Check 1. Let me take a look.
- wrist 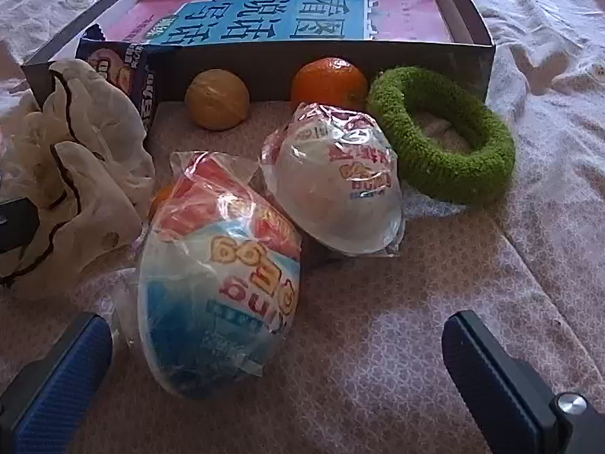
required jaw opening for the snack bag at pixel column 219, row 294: 4.6 centimetres
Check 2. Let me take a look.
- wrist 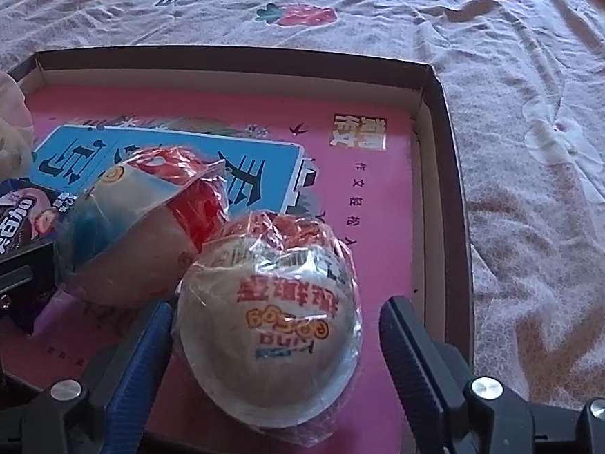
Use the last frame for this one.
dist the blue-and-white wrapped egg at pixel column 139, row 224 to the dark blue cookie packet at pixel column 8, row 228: 7.8 centimetres
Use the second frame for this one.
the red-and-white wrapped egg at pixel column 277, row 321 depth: 9.5 centimetres
